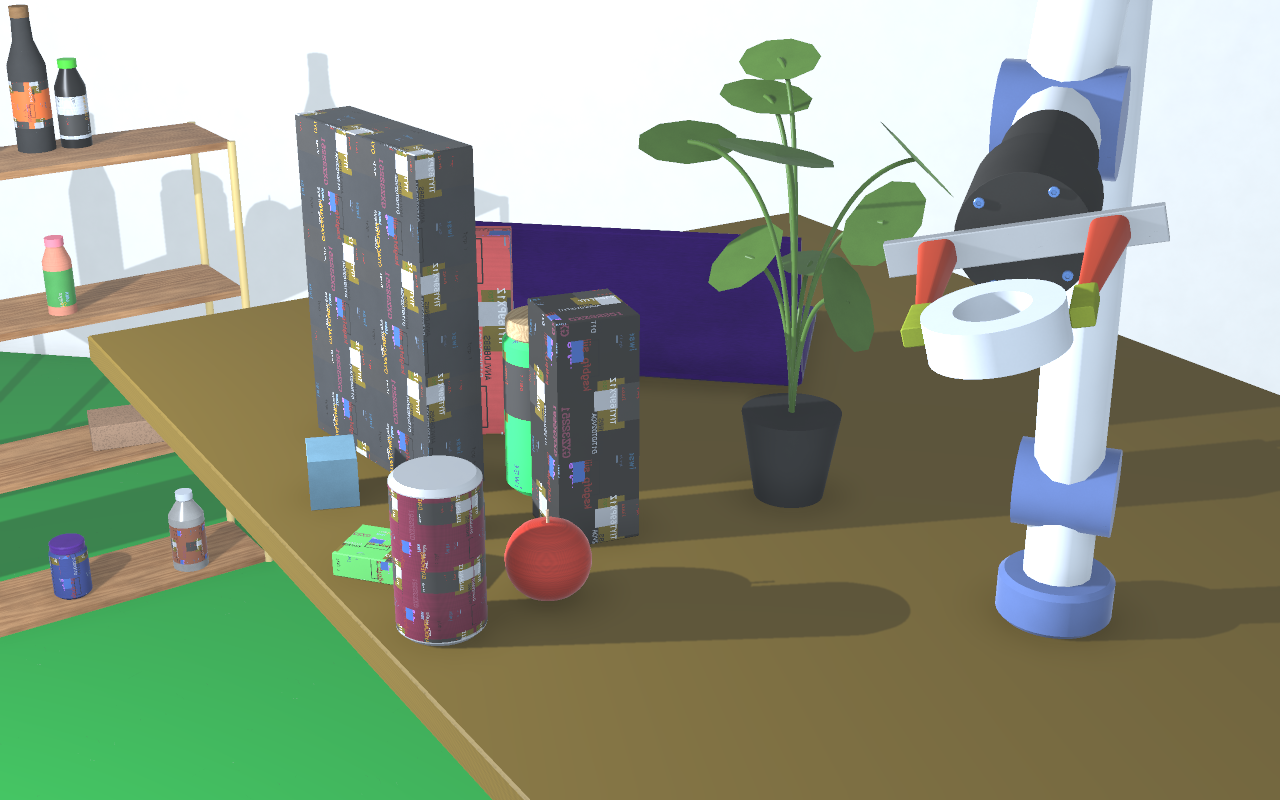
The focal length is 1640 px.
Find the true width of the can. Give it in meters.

0.06 metres

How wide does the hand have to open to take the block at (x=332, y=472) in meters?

0.04 metres

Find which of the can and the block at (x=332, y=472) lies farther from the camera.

the block

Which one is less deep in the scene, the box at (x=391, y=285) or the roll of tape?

the roll of tape

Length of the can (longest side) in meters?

0.13 metres

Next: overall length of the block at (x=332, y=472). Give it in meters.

0.06 metres

